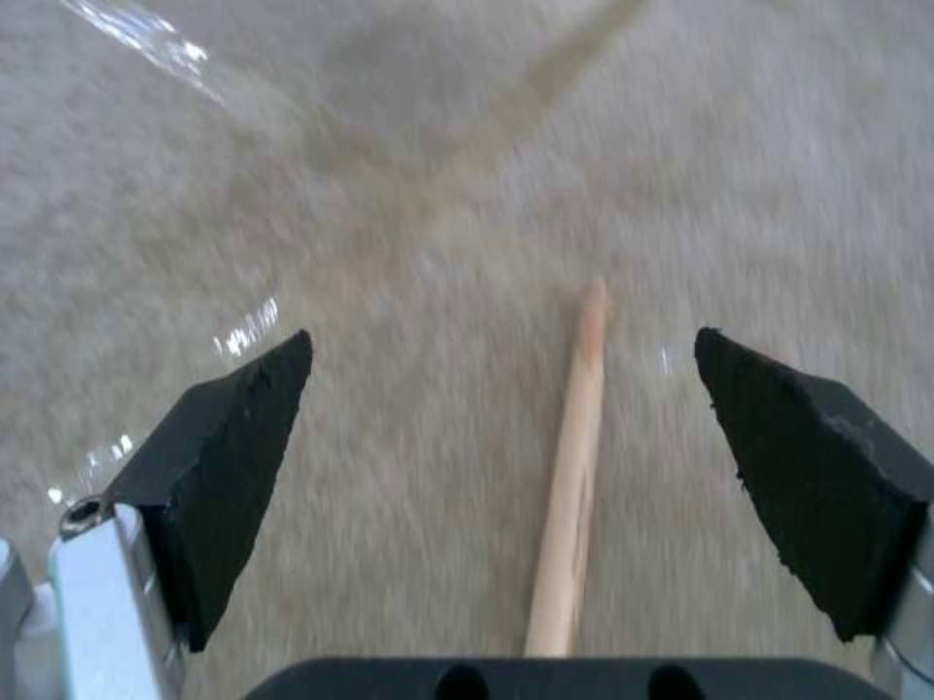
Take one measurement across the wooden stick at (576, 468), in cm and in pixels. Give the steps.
Real span ≈ 1.6 cm
Opposite edges: (555, 465), (594, 471)
Span in the image = √((594 - 555)² + (471 - 465)²) = 39 px
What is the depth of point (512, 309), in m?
0.23
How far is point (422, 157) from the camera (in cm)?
29.8
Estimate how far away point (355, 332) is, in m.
0.21
